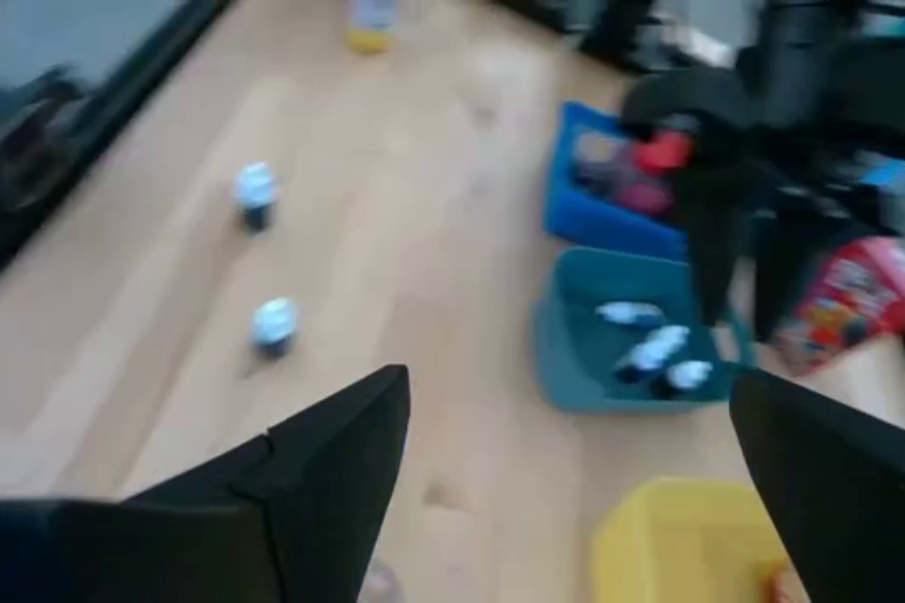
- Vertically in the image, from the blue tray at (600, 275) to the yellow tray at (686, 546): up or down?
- down
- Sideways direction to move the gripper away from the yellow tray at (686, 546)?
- left
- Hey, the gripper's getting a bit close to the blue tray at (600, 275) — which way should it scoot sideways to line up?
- right
